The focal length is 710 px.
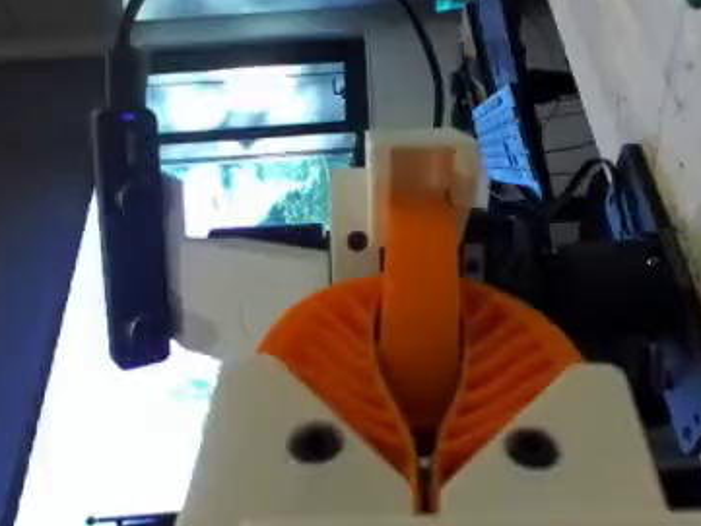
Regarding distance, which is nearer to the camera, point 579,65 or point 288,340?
point 288,340

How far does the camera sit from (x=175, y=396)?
2570mm

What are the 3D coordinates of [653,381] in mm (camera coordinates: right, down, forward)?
(193, 76, 442)

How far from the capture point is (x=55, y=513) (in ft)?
7.827

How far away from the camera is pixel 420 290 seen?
14.8cm

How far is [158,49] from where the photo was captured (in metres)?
3.281

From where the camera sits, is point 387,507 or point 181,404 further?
point 181,404

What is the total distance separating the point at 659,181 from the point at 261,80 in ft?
9.891

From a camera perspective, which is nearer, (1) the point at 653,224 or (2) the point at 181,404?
(1) the point at 653,224

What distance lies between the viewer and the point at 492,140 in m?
1.044

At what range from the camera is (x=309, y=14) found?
10.479 ft

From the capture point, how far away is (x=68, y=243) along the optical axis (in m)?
2.776

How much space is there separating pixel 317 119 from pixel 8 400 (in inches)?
64.88

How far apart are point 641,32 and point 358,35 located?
9.509 feet

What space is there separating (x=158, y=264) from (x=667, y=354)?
297mm

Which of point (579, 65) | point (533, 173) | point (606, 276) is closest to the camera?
point (606, 276)

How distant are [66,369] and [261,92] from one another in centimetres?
146.0

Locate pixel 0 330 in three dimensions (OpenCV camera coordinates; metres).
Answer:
(-1.225, 0.238, 2.604)

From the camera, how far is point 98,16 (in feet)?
9.975

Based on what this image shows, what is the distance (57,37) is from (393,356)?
3.406 m

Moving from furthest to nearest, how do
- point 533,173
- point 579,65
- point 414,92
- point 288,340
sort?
point 414,92 → point 533,173 → point 579,65 → point 288,340

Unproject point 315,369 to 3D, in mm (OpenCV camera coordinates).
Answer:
(-6, 20, 135)

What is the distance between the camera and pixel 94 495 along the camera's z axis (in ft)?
7.913
